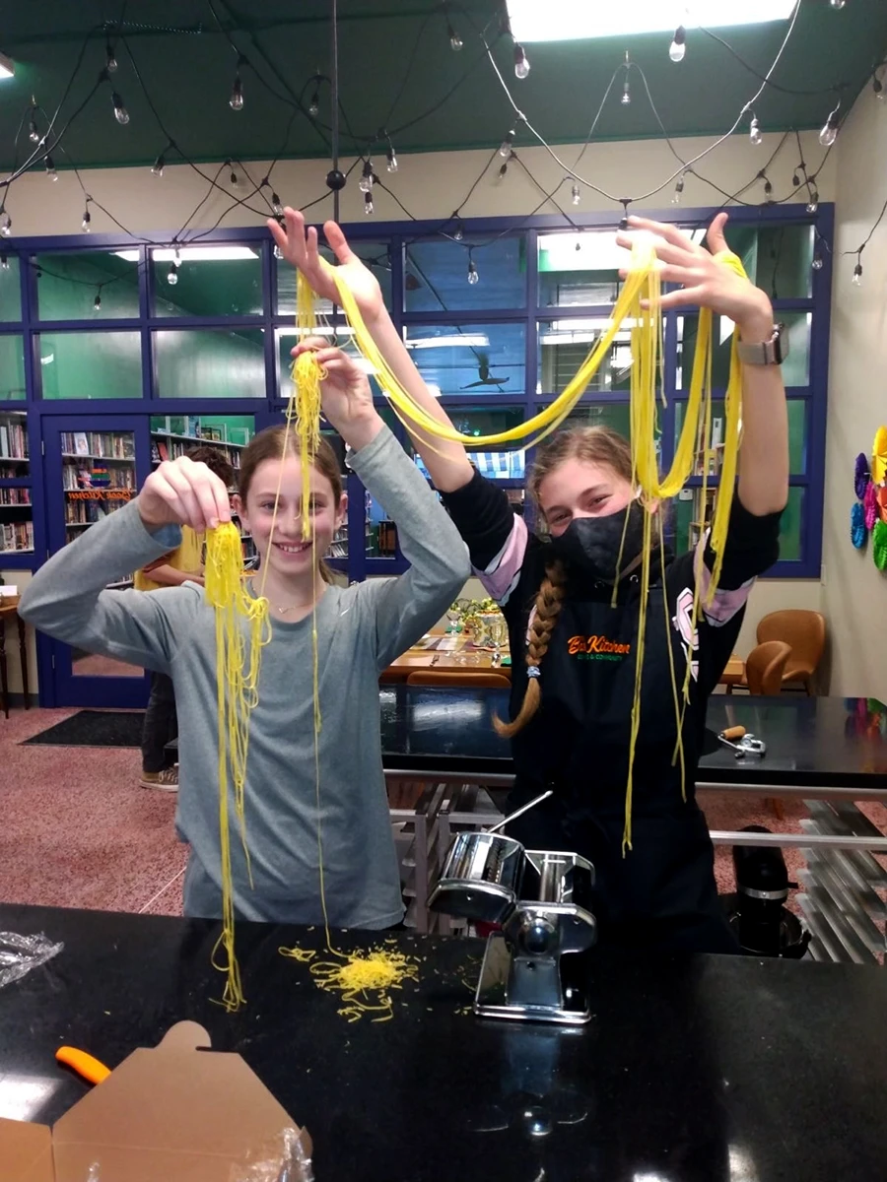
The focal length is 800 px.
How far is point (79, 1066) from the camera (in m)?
0.896
